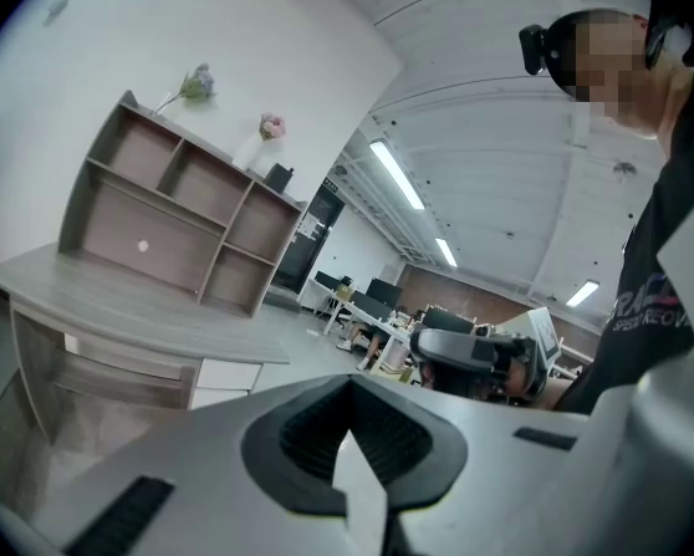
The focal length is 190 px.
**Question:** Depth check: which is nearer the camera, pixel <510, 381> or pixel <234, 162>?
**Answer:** Pixel <510, 381>.

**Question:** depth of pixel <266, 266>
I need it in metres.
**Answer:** 0.85 meters.

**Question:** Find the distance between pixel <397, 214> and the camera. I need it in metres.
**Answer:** 3.75 meters.

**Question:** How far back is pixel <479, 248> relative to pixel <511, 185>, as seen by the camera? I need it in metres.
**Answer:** 1.71 meters.

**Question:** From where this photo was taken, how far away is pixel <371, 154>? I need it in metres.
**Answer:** 2.41 meters.

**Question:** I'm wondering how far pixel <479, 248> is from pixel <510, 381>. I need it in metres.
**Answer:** 4.18 meters.

